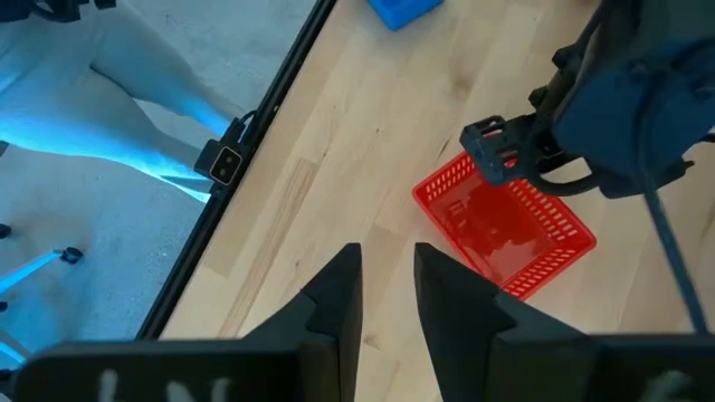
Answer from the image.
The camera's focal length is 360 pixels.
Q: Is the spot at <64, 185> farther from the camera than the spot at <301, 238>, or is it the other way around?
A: The spot at <64, 185> is further.
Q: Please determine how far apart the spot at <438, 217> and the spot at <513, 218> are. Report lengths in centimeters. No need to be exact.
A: approx 9cm
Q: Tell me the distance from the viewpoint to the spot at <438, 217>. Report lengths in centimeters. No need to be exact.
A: It's about 43cm away.
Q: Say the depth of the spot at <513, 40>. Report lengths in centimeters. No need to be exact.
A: Close to 48cm.
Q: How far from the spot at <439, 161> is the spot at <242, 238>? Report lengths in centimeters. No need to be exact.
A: It comes to 27cm.
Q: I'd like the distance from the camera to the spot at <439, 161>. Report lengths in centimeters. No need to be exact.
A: That's 46cm.
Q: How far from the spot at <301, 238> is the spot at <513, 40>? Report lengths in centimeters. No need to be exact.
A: Roughly 38cm in a straight line.
